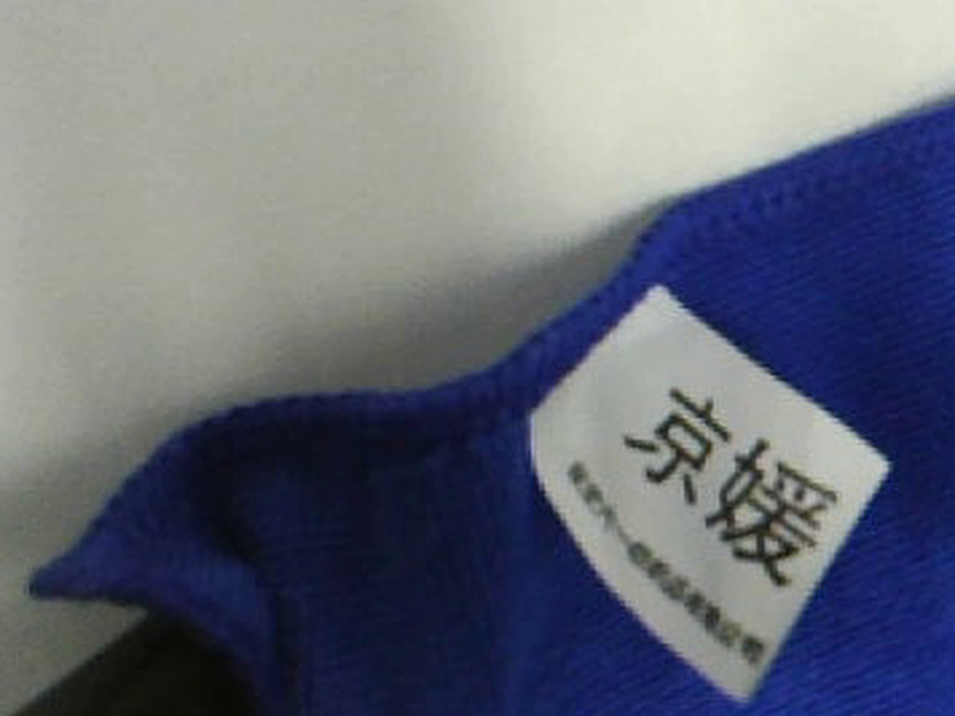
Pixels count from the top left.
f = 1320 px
> What about the small white tag, within 2 inches of the jaw tips? Answer in JSON.
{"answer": true}
